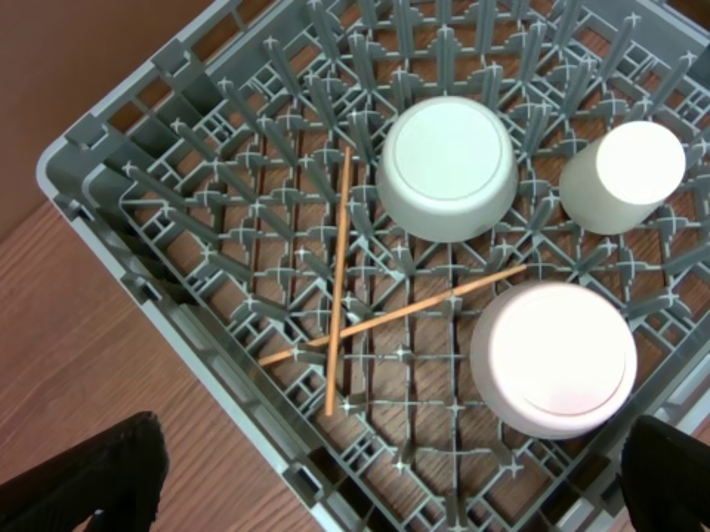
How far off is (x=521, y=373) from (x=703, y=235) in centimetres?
22.7

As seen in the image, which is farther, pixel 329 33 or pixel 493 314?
pixel 329 33

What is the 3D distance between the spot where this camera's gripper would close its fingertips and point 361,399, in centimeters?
31.9

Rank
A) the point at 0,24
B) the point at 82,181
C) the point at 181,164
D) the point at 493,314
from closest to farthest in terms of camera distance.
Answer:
1. the point at 493,314
2. the point at 0,24
3. the point at 82,181
4. the point at 181,164

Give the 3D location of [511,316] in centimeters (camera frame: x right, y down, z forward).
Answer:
(10.7, 3.5, 32.0)

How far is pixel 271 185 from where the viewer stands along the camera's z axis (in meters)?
0.475

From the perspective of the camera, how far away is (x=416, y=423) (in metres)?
0.403

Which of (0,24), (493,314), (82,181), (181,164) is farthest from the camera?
(181,164)

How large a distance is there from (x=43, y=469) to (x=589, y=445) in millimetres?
390

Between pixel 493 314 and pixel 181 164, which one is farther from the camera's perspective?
pixel 181 164

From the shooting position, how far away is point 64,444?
461mm

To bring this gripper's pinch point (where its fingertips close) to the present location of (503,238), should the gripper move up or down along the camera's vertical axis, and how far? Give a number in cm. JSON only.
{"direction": "up", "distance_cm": 5.9}

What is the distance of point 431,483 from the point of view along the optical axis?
15.33 inches

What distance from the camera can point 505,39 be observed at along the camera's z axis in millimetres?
461

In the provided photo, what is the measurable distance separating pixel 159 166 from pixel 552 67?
394 millimetres

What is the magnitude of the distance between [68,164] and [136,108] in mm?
74

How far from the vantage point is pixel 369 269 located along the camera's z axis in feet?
1.405

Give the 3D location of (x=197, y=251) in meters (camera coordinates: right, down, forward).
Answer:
(-0.150, -0.014, 0.474)

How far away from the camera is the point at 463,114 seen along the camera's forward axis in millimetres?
358

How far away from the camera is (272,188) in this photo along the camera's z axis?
18.65 inches

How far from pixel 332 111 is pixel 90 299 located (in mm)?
298

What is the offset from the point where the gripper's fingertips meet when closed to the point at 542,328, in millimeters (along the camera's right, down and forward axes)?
(119, 8, 220)

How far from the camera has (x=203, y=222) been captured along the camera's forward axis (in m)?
0.478

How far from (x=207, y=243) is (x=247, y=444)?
18.7 centimetres

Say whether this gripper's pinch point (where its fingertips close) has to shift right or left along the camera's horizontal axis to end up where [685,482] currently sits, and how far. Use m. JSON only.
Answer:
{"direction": "right", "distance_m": 0.045}

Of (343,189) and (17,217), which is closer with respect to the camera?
(343,189)

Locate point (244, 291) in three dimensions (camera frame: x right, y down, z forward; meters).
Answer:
(-0.098, 0.023, 0.440)
